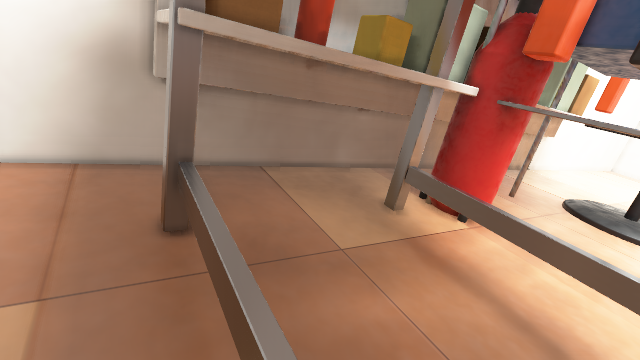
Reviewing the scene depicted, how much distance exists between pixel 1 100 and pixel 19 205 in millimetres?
326

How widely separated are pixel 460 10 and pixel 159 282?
1.048m

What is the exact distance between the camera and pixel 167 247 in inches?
26.70

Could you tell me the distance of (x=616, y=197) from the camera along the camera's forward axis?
7.549 ft

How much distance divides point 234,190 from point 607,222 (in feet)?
5.649

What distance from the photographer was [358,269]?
75.5 cm

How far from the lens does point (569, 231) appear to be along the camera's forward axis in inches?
53.37

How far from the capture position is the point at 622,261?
3.827 feet

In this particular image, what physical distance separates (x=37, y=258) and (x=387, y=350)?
0.660 meters

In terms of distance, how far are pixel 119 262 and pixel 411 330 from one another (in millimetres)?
586

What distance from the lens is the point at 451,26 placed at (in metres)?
0.933

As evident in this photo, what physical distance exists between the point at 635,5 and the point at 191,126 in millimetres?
1167

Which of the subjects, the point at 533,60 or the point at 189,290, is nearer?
the point at 189,290

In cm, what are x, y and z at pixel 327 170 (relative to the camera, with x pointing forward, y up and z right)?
(141.9, 4.4, 3.4)

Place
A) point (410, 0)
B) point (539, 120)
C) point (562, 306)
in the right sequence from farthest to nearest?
1. point (539, 120)
2. point (410, 0)
3. point (562, 306)

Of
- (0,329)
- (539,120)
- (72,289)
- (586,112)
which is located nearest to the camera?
(0,329)

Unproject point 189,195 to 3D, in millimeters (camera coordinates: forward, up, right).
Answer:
(570, -29, -240)

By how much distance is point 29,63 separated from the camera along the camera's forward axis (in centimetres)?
81.0

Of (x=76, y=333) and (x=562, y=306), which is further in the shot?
(x=562, y=306)

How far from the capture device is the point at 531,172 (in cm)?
250.7

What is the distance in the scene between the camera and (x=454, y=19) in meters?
0.925

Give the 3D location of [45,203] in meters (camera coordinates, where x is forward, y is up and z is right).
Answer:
(0.731, -0.055, -0.648)

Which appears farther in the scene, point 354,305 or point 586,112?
point 586,112
